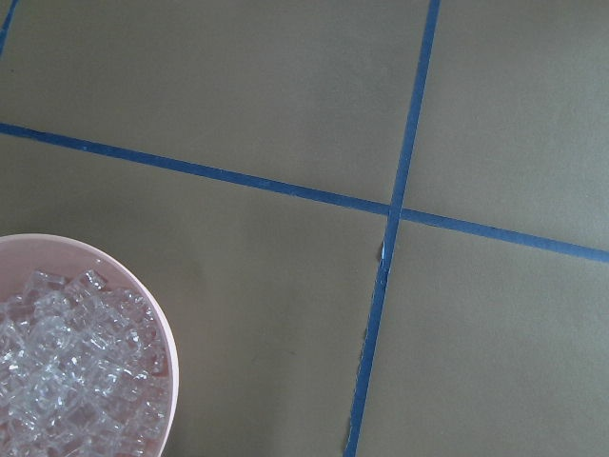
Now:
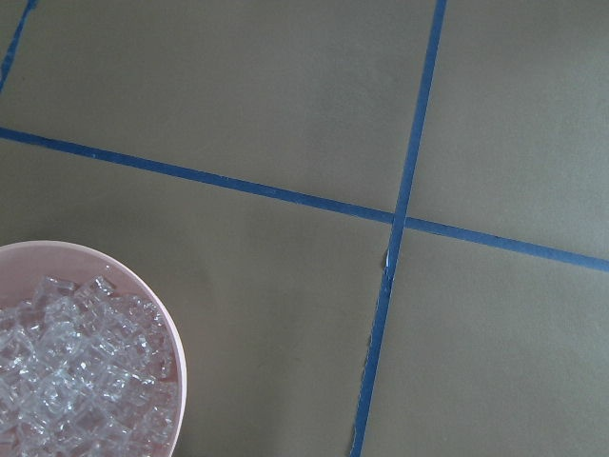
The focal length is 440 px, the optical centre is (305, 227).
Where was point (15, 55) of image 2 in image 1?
[4, 47]
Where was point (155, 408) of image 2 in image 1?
[147, 403]
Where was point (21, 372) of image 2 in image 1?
[11, 368]
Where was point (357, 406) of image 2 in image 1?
[353, 399]
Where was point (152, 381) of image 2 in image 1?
[144, 375]
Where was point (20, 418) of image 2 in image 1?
[10, 414]
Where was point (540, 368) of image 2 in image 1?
[539, 361]
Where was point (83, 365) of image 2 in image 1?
[73, 360]
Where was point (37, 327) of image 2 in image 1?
[27, 321]
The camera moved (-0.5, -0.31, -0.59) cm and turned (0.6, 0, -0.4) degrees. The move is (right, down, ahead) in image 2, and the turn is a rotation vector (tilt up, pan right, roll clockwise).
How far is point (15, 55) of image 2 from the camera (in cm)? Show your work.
Same point in image 1: (4, 47)
Lens distortion: small
With the camera's turn undone = (4, 47) rotated by (-0.6, 0, 0.4) degrees = (7, 50)
Parallax in x = 7 - 15 = -8 px, too small to triangulate
Depth: about 43.1 cm
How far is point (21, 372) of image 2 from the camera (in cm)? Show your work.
Same point in image 1: (11, 368)
Lens distortion: small
With the camera's turn undone = (11, 368) rotated by (-0.6, 0, 0.4) degrees = (9, 371)
Parallax in x = 9 - 21 = -12 px
Pixels from centre = 9 - 305 = -296 px
Depth = (focal length * move right - pixels from centre * move ahead) / parallax = (440 * (-0.5) - (-296) * (-0.59)) / (-12) = (-220 - 174.64) / (-12) = -394.64 / (-12) = 32.9 cm
